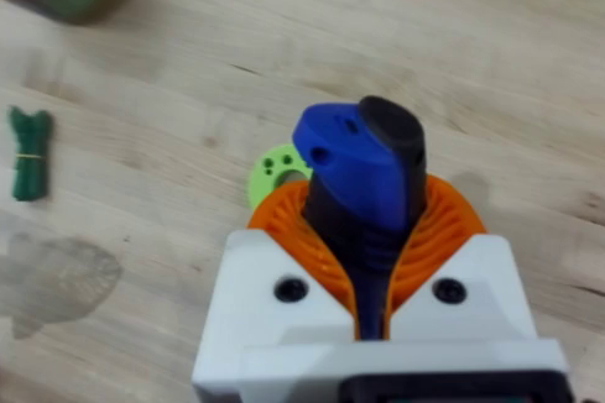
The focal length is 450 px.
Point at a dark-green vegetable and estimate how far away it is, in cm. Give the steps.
Position in the image: (29, 153)
Opposite edges: (30, 114), (30, 200)
Apparent span = 200 - 114 = 86 px
True span: about 9.5 cm
Distance = focal length * true span / apparent span = 450 * 9.5 / 86 = 49.7 cm
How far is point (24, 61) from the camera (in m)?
0.526
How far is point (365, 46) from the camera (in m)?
0.466
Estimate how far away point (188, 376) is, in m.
0.448
